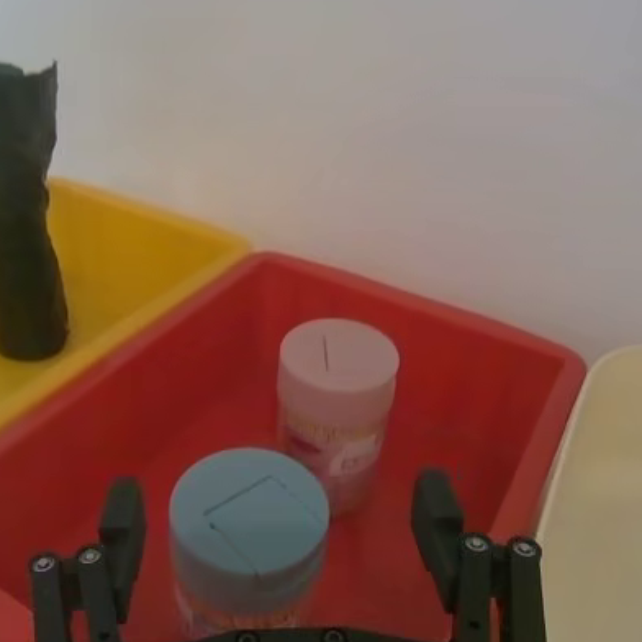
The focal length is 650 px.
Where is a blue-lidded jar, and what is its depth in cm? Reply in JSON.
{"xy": [248, 533], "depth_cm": 17.8}
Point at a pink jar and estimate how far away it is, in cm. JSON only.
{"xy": [338, 400], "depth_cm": 22.7}
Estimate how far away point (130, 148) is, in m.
0.44
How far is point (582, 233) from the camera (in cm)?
30.5
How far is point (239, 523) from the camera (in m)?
0.18
